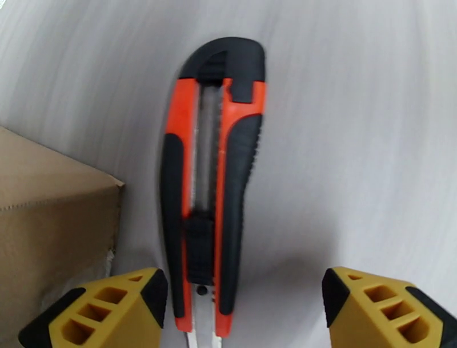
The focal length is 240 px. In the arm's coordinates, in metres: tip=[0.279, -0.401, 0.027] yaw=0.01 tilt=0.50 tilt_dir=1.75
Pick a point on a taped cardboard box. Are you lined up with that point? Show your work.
Taped cardboard box: at (60, 204)
Spot straight below the gripper: (250, 268)
Gap right in the image ≈ -0.061 m
Gap up in the image ≈ 0.035 m
Image right, in the arm's axes = (cos(yaw), sin(yaw)) = (cos(0.01), sin(0.01)) = (1.000, 0.010)
Image up, in the arm's axes = (-sin(yaw), cos(yaw)) = (-0.010, 1.000)
Move = gap right × image right + gap up × image up = -0.061 × (1.000, 0.010) + 0.035 × (-0.010, 1.000) = (-0.061, 0.034) m
Target = tip + move = (0.279, -0.401) + (-0.061, 0.034) = (0.218, -0.367) m
Length of the move = √((-0.061)² + 0.034²) = 0.070 m
Lined up (within 0.02 m)? 0.070 ≥ 0.02, so no
